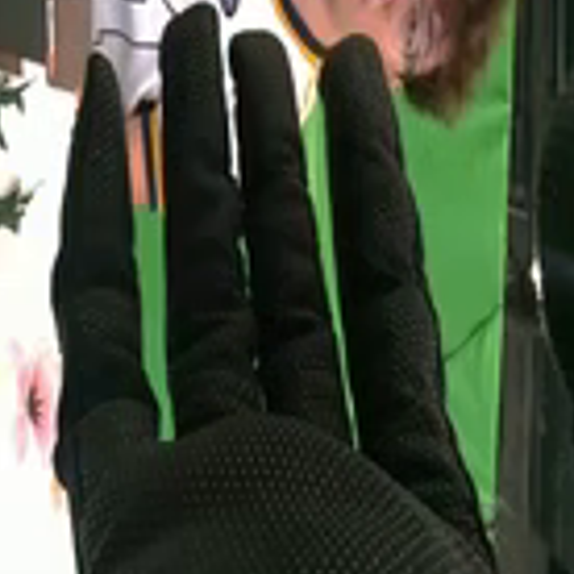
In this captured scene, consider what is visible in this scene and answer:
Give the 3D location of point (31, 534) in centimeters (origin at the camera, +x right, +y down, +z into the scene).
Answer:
(-17.2, 9.4, 30.9)

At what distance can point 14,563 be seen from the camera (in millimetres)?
287

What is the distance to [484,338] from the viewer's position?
4.818 feet

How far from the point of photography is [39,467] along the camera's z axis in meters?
0.32

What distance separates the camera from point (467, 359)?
1.46 meters

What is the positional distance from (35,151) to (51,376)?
0.318 feet

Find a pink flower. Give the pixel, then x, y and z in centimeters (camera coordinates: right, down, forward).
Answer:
(35,401), at (-17.8, 4.5, 32.2)

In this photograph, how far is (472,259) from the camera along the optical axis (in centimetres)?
144.3

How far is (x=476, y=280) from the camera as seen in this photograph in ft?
4.75

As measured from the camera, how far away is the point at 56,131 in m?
0.38

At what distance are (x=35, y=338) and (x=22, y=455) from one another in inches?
1.89

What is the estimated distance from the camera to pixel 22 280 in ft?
1.01

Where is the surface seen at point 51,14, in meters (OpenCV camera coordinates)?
(-0.195, -0.127, 0.369)
